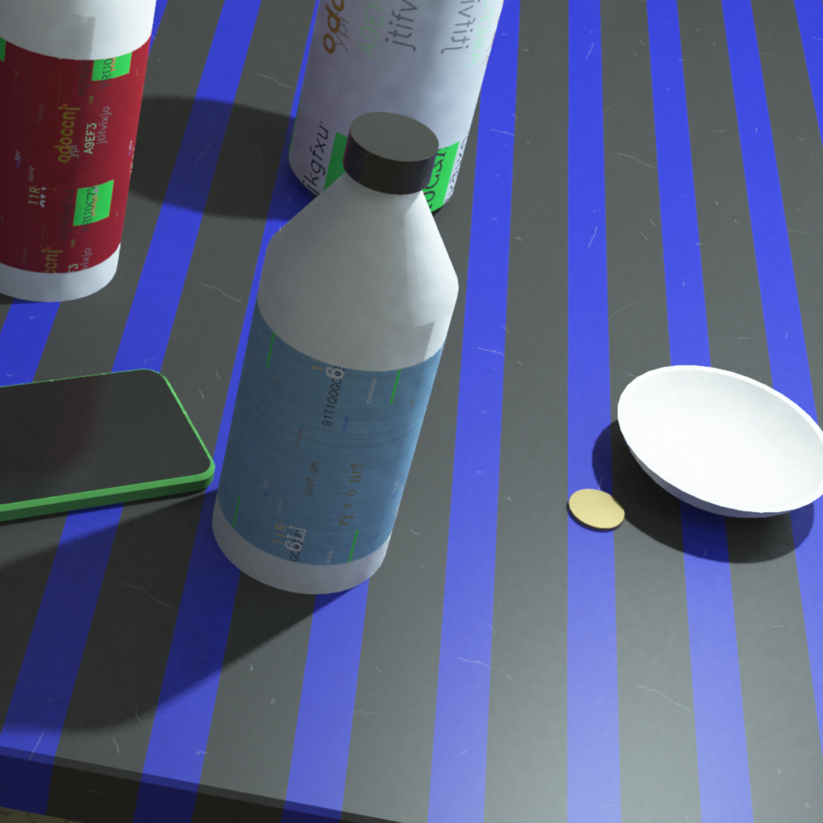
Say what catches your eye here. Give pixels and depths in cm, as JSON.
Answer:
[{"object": "bowl", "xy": [723, 441], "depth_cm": 86.0}, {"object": "coin", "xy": [596, 509], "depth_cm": 80.9}]

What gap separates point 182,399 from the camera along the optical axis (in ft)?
2.660

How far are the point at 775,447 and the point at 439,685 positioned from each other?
221 mm

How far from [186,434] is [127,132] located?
130 mm

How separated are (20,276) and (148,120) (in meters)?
0.166

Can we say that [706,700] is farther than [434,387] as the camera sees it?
No

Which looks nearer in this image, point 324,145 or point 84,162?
point 84,162

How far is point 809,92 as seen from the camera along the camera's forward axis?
1.145 meters

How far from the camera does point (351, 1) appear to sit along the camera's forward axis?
880 mm

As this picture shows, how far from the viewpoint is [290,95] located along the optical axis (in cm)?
101.8

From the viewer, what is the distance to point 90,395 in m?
0.788

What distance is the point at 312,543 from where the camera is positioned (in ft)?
2.369

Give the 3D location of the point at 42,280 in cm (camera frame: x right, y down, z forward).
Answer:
(-15.5, -5.5, 83.4)

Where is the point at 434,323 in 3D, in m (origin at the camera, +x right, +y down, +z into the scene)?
(0.008, -0.030, 0.675)

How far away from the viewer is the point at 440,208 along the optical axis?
0.965 m

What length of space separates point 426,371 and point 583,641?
0.131 meters

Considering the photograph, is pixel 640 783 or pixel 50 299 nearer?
pixel 640 783

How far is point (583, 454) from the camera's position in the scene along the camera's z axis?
838 millimetres
